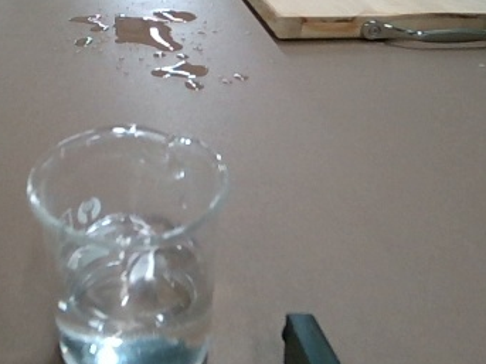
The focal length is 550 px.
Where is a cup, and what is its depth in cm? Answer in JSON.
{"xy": [129, 257], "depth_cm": 19.3}
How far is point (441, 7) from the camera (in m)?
0.40
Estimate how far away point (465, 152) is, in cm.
25.8
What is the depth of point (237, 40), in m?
0.39
